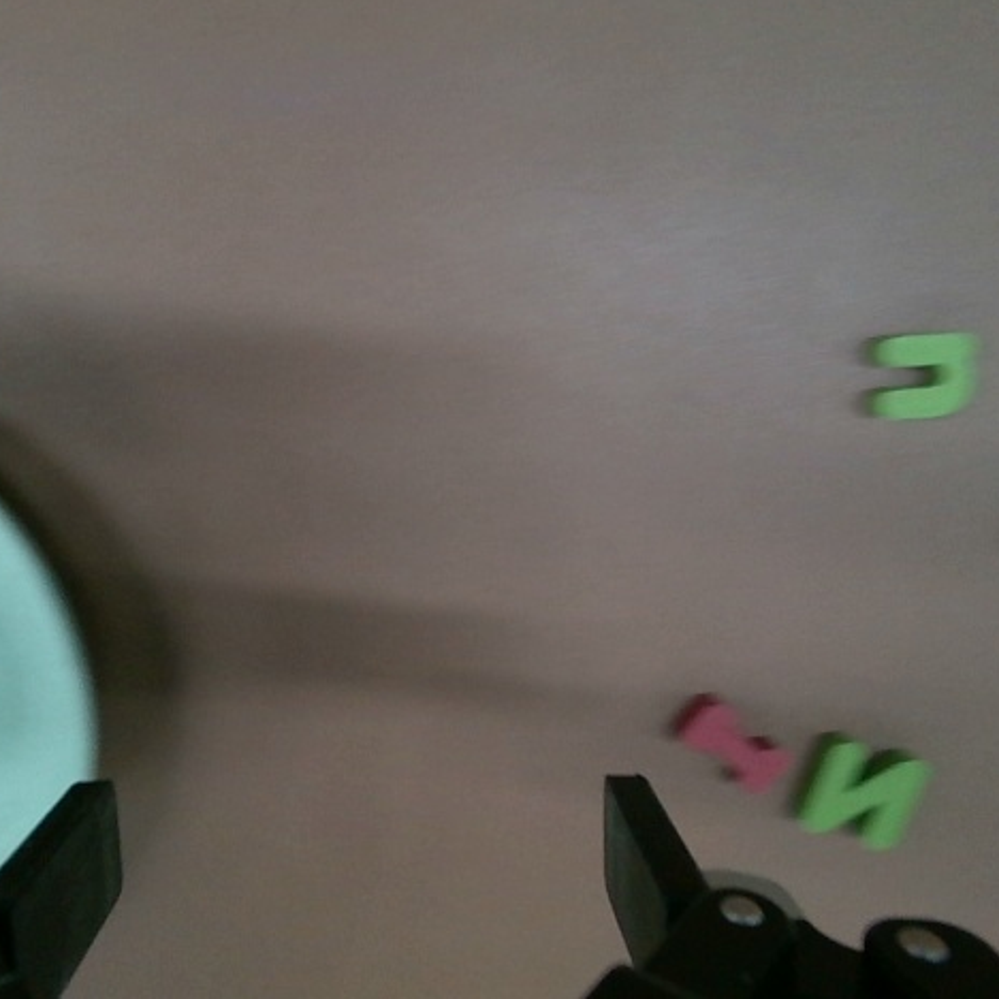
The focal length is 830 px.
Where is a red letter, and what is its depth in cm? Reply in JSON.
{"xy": [735, 743], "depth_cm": 24.9}
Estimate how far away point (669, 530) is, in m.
0.243
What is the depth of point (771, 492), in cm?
24.1
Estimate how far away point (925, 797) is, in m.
0.261
